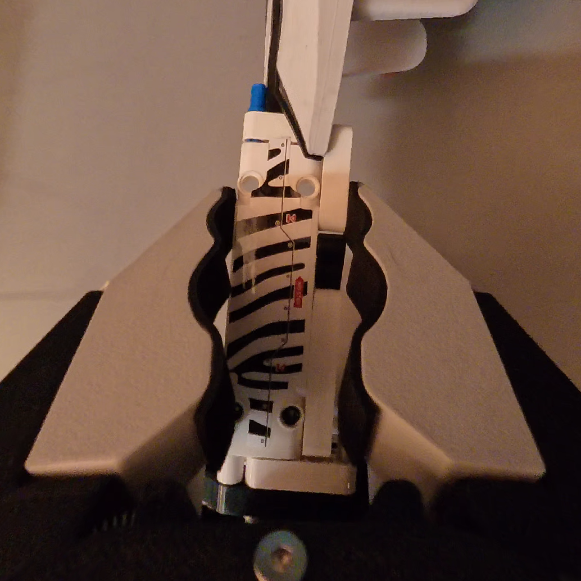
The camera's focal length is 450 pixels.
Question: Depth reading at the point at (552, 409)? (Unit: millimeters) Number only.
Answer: 74

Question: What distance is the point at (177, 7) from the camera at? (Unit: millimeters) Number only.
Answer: 267

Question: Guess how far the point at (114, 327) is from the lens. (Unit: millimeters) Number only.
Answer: 87

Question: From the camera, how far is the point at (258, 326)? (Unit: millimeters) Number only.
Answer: 127

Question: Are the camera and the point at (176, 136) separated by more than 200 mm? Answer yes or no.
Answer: Yes.

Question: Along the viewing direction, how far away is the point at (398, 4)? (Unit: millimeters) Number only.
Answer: 121

